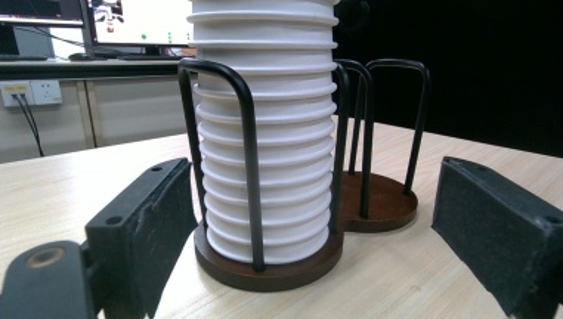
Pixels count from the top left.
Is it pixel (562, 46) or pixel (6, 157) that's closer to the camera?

pixel (562, 46)

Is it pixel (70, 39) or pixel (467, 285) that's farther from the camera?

pixel (70, 39)

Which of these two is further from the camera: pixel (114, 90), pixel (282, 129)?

pixel (114, 90)

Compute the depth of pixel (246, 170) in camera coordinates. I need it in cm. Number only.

17.7

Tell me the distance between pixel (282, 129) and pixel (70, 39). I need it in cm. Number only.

180.5

